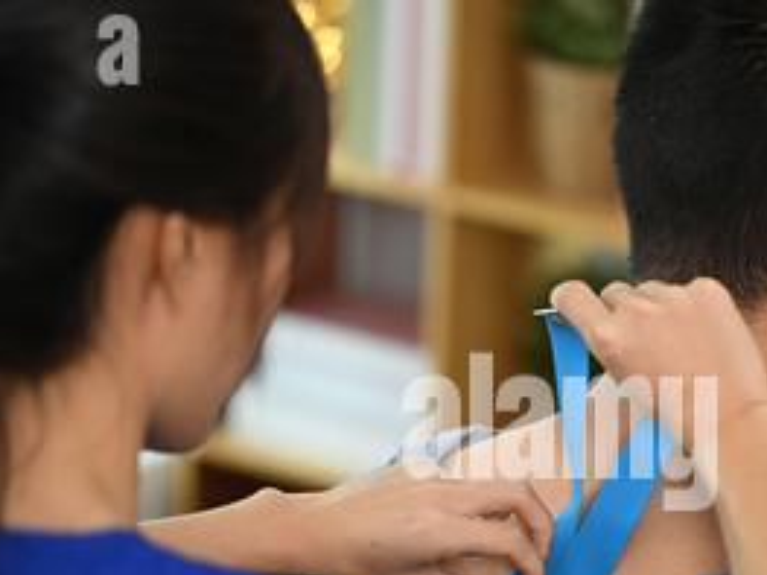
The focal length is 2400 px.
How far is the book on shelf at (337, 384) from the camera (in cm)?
345.7
